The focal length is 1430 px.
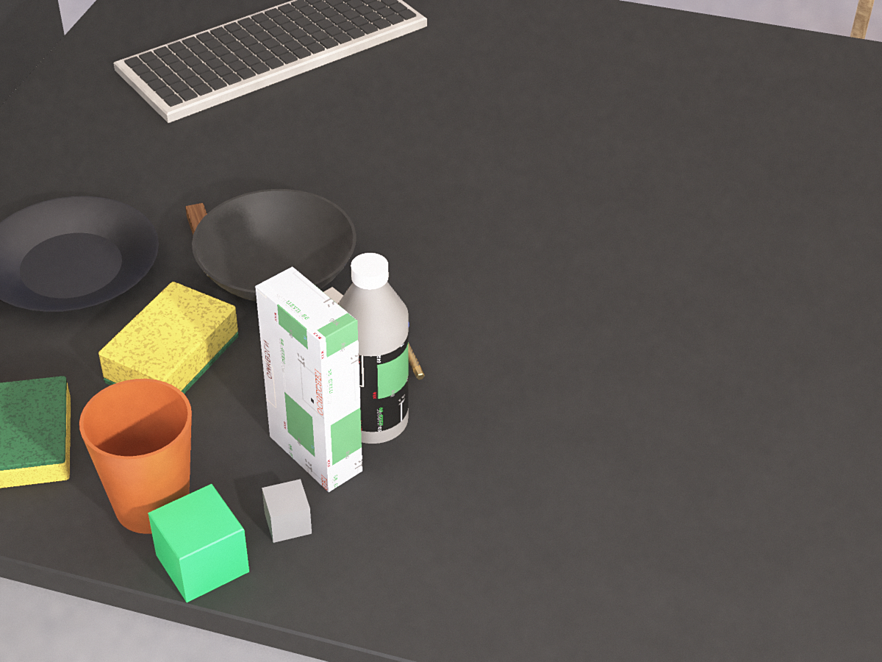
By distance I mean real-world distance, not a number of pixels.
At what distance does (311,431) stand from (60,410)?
23.0cm

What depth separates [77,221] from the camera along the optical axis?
4.797 ft

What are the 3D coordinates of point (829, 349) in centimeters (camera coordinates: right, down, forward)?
(36.8, 1.8, 135.6)

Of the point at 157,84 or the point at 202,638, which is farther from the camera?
the point at 202,638

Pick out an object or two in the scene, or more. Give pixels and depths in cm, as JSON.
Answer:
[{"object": "plate", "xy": [73, 253], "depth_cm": 143.4}, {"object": "cup", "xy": [137, 432], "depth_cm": 119.0}]

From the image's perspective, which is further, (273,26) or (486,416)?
(273,26)

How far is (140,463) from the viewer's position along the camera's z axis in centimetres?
110.6

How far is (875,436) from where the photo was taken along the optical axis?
1275 millimetres

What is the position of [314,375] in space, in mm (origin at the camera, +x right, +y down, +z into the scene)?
(-100, 35, 1132)

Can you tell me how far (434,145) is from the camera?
1.584 m

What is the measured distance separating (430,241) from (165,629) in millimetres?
791

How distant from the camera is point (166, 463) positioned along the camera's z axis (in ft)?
3.675

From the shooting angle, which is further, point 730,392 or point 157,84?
point 157,84

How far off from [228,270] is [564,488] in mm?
415

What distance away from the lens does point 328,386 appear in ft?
3.724

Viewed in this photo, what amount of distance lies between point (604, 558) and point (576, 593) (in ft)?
0.141

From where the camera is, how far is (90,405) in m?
1.141

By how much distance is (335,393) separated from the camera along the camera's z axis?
1147mm
